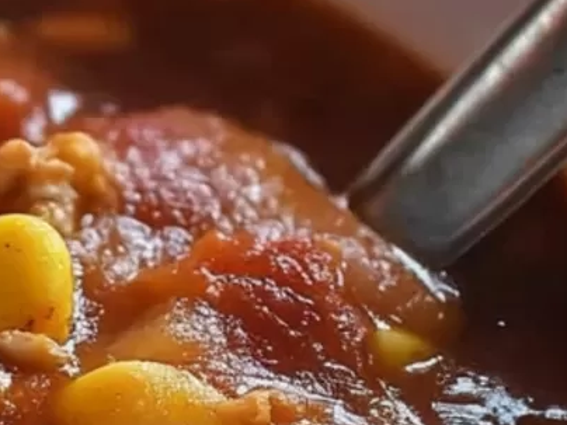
Is the diced tomato chunk at (x=253, y=204) nearer than 26 in to the camera or not? Reply YES or NO. Answer: YES
Say whether the surface at (x=27, y=80) is located less than 30 in from the camera that shot this. Reply YES or NO. Answer: YES
Estimate depth: the surface at (x=32, y=87). In inches, please. Tell me briefly. Answer: Roughly 11.6 in.
From where this photo was taken, how far away is the surface at (x=169, y=411)? In inches, please. Tell me briefly. Answer: Roughly 10.1 in.
I'd like to know the distance between the diced tomato chunk at (x=253, y=204) and the surface at (x=27, y=80). In inches, please. Tell me briefly. Answer: roughly 0.9 in
How distant is the surface at (x=473, y=225) from the surface at (x=169, y=411)? In inches, please. Tell me briefly. Answer: Approximately 1.1 in.
